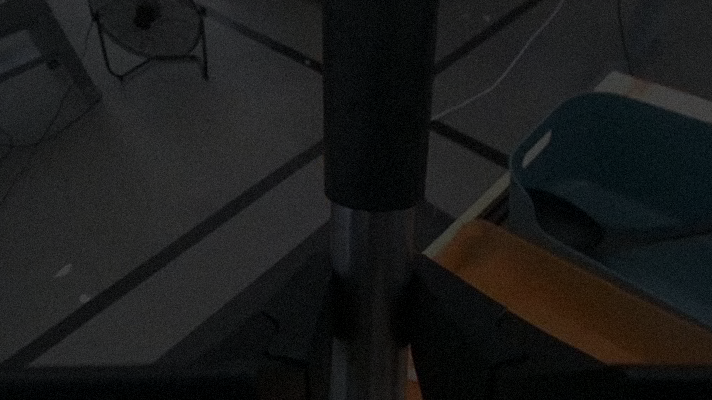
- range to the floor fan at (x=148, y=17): 2.227 meters
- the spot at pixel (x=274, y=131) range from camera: 2.038 meters
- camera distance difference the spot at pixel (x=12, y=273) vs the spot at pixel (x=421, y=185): 1.499 meters
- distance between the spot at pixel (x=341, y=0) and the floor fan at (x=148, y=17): 2.545 meters
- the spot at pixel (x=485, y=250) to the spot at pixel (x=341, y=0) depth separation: 0.404 meters
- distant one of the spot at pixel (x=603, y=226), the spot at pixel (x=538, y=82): the spot at pixel (x=538, y=82)
